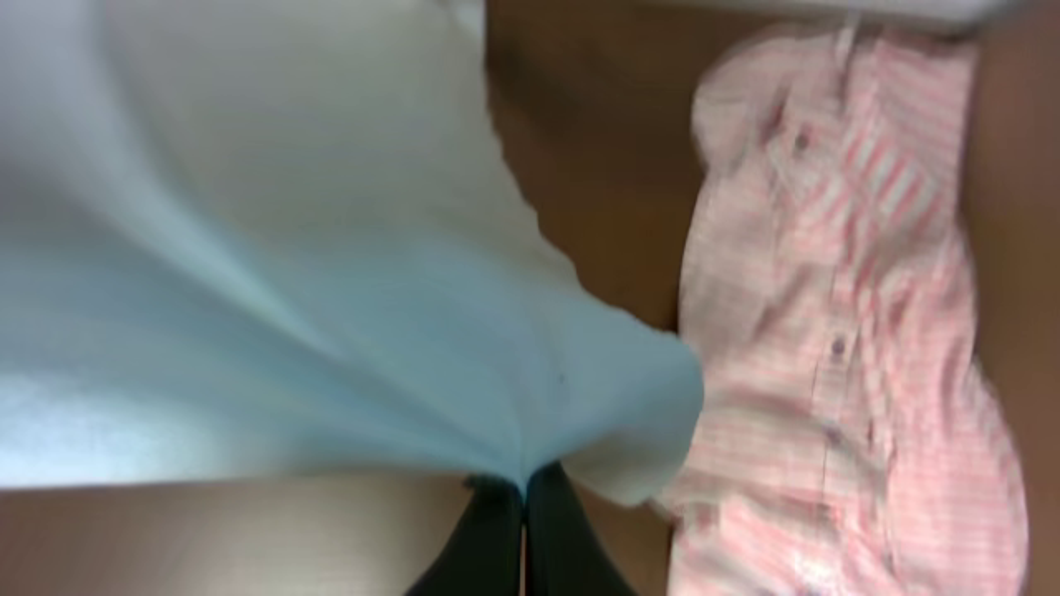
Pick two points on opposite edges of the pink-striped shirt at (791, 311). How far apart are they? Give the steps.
Real size: about 25.9 cm
Opposite edges: (681, 311), (974, 311)
Size in pixels = 974 - 681 = 293 px
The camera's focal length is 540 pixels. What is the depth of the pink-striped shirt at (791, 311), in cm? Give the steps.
Distance = focal length * real size / size in pixels = 540 * 25.9 / 293 = 47.7 cm
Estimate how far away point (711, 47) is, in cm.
49.1
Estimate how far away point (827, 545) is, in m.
0.443
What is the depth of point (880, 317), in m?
0.464
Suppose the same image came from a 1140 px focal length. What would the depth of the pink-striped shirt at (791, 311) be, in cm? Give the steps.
Distance = focal length * real size / size in pixels = 1140 * 25.9 / 293 = 100.8 cm
